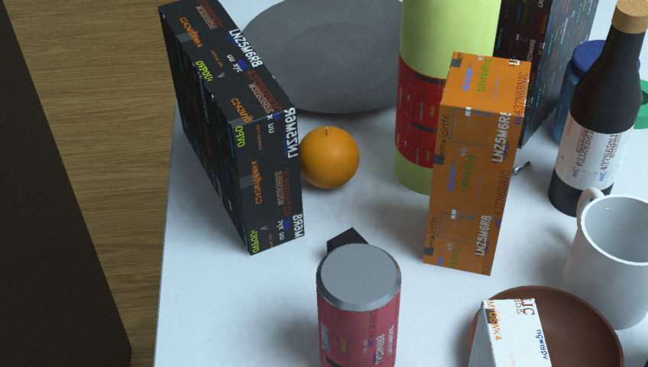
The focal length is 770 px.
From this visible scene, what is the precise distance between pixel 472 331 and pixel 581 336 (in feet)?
0.331

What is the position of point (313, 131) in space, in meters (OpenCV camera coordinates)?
(-0.011, -0.055, 0.802)

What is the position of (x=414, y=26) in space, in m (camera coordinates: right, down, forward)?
(0.080, -0.139, 0.679)

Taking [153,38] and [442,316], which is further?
[153,38]

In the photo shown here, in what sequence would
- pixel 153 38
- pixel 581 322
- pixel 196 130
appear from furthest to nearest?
1. pixel 153 38
2. pixel 196 130
3. pixel 581 322

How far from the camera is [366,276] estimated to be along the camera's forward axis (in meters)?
0.585

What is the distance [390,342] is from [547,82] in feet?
1.205

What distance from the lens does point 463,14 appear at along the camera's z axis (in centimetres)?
65.1

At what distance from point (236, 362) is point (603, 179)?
390mm

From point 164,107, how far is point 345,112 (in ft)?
5.340

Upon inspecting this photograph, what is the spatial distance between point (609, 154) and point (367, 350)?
30.5 cm

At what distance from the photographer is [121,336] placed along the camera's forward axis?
5.565 feet

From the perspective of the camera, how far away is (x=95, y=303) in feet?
4.954

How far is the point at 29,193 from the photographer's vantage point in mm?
1178

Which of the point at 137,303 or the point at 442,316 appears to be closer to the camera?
the point at 442,316

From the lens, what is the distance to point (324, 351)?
2.085 ft

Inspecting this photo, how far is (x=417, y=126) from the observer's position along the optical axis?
752 mm

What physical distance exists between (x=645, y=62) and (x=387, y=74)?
32.6cm

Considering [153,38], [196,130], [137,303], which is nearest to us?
[196,130]

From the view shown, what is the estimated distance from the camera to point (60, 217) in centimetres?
132.7

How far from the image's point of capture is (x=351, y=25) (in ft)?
3.377

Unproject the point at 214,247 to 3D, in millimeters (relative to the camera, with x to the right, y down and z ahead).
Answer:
(-110, 64, 768)
